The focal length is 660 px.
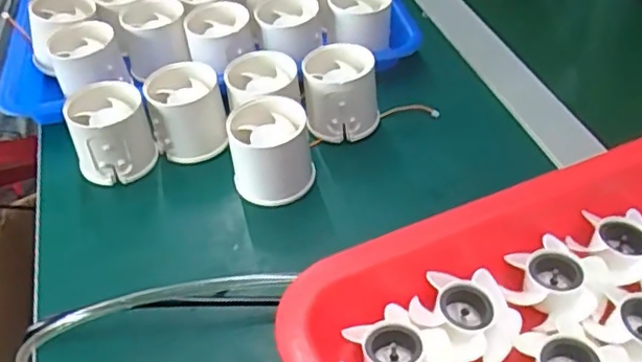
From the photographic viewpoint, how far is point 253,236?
442mm

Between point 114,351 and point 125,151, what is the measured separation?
0.465 feet

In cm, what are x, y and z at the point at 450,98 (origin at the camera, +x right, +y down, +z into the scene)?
(9.9, -6.3, 50.4)

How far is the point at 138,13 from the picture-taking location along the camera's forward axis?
0.546 m

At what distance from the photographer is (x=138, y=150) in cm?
45.9

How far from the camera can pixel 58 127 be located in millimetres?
518

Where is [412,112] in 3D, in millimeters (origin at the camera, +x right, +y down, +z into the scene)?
(69, -52, 497)

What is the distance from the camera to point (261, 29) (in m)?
0.514

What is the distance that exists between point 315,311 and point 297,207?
17.7cm

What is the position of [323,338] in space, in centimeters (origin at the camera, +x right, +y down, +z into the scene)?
(0.1, 6.6, 27.4)

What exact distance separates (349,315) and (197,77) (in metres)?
0.264

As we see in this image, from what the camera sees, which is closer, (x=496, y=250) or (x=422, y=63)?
(x=496, y=250)

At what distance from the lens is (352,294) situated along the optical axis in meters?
0.280

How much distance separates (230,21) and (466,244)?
12.51 inches

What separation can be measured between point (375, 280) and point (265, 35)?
28.7 cm

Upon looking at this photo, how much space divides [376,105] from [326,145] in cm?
4.8

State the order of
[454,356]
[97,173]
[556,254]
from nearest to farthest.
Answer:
1. [454,356]
2. [556,254]
3. [97,173]

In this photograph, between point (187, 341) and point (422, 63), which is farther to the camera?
point (422, 63)

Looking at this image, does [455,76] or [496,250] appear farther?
[455,76]

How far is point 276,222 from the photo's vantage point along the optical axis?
443 mm

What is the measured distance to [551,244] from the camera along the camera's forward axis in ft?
0.976

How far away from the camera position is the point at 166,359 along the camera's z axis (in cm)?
36.1

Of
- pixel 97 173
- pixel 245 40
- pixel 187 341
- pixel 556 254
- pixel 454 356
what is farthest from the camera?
pixel 245 40
